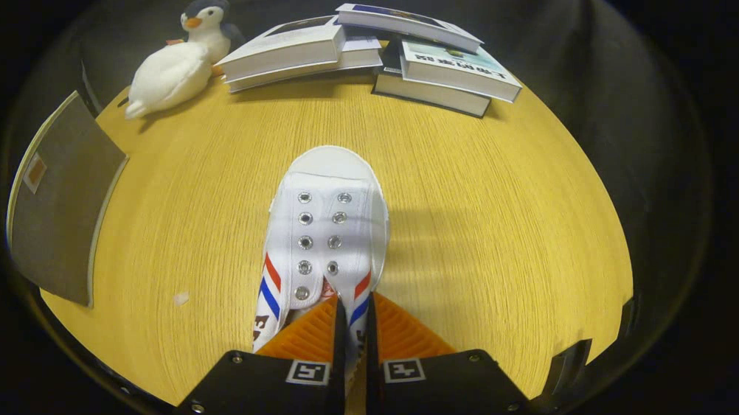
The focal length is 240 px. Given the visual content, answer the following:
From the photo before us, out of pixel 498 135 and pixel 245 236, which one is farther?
pixel 498 135

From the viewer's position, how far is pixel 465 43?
277 mm

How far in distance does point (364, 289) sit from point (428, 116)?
0.811 ft

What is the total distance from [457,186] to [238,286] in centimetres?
23.2

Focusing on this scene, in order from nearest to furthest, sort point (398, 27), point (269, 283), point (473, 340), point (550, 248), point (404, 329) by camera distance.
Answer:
point (404, 329) → point (269, 283) → point (473, 340) → point (550, 248) → point (398, 27)

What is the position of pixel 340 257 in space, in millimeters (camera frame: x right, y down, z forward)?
(-17, 34, 141)

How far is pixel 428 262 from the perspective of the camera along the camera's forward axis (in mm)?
196

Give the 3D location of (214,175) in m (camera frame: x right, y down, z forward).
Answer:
(-0.168, -0.040, 0.225)

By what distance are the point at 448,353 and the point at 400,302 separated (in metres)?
0.10

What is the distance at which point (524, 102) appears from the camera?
335 millimetres

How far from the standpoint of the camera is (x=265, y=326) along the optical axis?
0.385 feet

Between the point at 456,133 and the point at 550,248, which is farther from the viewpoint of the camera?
the point at 456,133

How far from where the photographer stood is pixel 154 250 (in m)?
0.18

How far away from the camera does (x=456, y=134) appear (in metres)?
0.27

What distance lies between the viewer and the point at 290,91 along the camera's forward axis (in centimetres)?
29.4

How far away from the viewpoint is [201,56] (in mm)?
245

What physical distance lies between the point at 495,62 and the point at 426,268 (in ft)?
1.23

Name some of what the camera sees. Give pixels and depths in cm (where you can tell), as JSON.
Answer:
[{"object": "white canvas shoe", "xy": [327, 224], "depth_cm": 15.0}, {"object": "wooden table", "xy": [504, 224], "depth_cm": 21.5}, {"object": "grey storage box", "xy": [65, 202]}]
